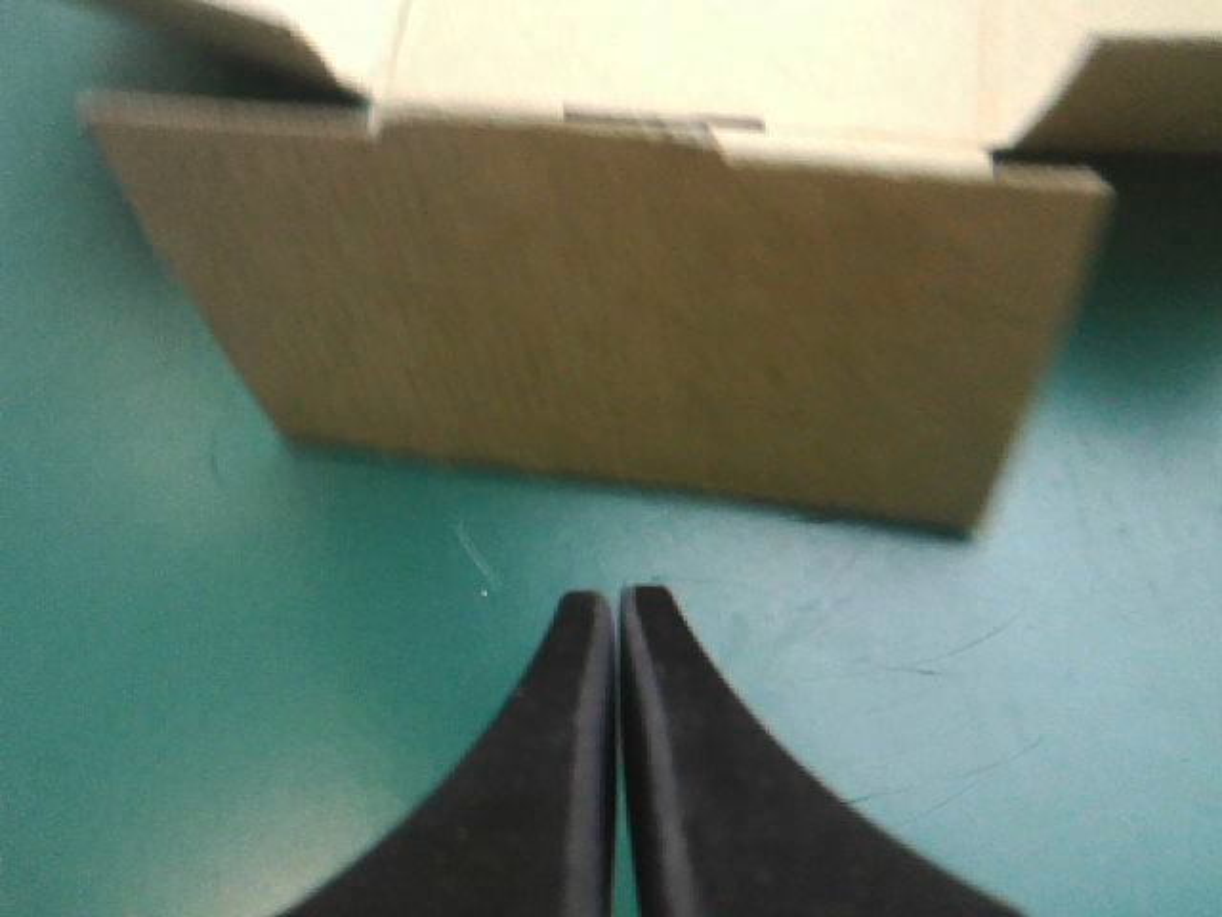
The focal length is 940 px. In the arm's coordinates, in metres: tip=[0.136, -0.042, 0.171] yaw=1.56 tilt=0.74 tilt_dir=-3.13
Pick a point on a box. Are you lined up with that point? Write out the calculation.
Box: at (718, 247)
Going straight down, the gripper lands at: (625, 717)
Offset right in the image ~ 0.020 m
Offset up in the image ~ 0.074 m
Image right, in the arm's axes = (cos(yaw), sin(yaw)) = (cos(1.56), sin(1.56)) = (0.011, 1.000)
Image up, in the arm's axes = (-sin(yaw), cos(yaw)) = (-1.000, 0.011)
Move = offset right * image right + offset up * image up = 0.020 * (0.011, 1.000) + 0.074 * (-1.000, 0.011) = (-0.074, 0.021) m
New position = tip + move = (0.136, -0.042) + (-0.074, 0.021) = (0.062, -0.021) m
Distance to move = sqrt((-0.074)**2 + 0.021**2) = 0.077 m
Lined up (within 0.02 m)? 0.077 >= 0.02, so no
